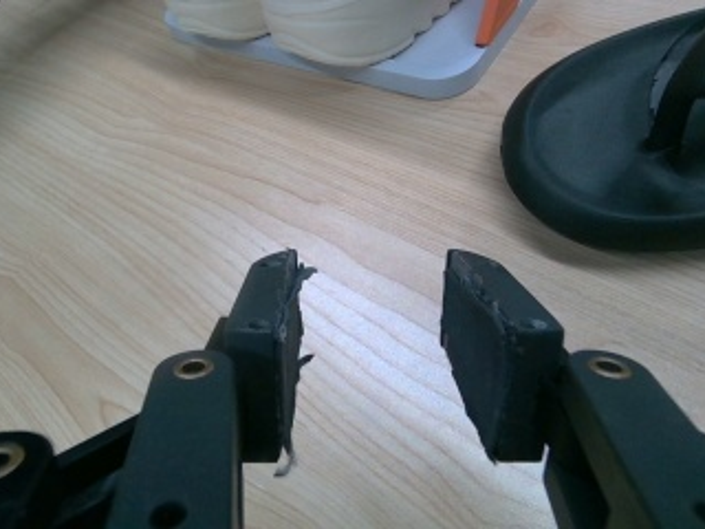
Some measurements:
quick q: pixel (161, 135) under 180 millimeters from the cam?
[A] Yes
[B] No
[B] No

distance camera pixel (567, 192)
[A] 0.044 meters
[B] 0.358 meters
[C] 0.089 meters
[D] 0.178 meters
[D] 0.178 meters

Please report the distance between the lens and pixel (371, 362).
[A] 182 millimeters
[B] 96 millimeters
[A] 182 millimeters

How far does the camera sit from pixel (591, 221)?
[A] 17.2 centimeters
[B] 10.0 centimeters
[A] 17.2 centimeters

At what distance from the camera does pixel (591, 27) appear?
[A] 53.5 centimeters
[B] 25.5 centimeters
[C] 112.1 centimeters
[B] 25.5 centimeters

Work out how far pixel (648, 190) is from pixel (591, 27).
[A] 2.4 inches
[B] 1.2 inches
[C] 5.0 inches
[C] 5.0 inches

